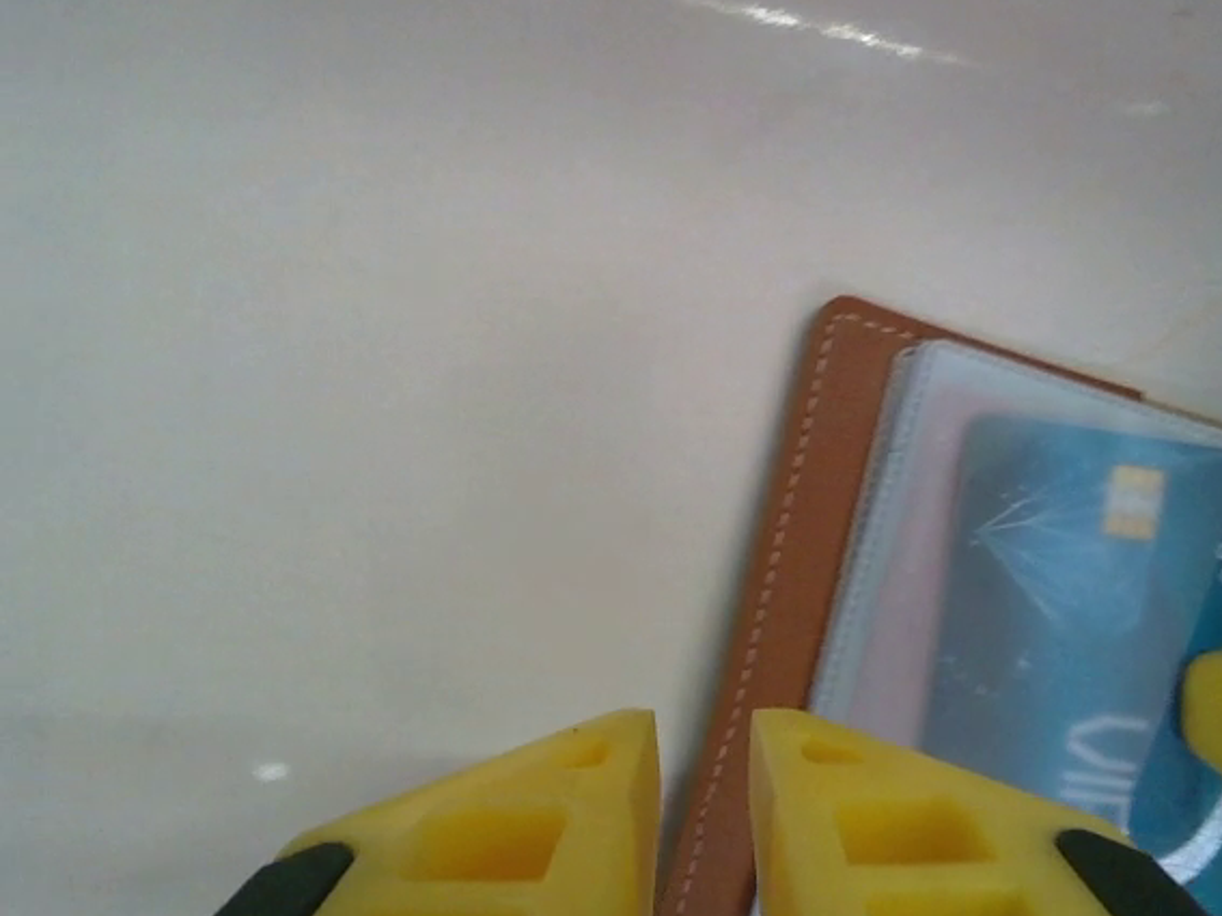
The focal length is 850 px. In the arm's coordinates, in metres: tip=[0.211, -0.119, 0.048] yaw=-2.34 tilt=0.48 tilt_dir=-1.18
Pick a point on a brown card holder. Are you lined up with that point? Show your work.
Brown card holder: pixel (787, 567)
Going straight down, the gripper lands at: (656, 660)
Gap right in the image: about 0.021 m
Gap up in the image: about 0.013 m
Image right, in the arm's axes = (cos(yaw), sin(yaw)) = (cos(-2.34), sin(-2.34)) = (-0.696, -0.718)
Image up, in the arm's axes = (-sin(yaw), cos(yaw)) = (0.718, -0.696)
Move = gap right * image right + gap up * image up = 0.021 * (-0.696, -0.718) + 0.013 * (0.718, -0.696) = (-0.005, -0.024) m
Target = tip + move = (0.211, -0.119) + (-0.005, -0.024) = (0.206, -0.143) m
Length of the move = sqrt((-0.005)^2 + (-0.024)^2) = 0.025 m
Lined up (within 0.02 m)? 0.025 >= 0.02, so no
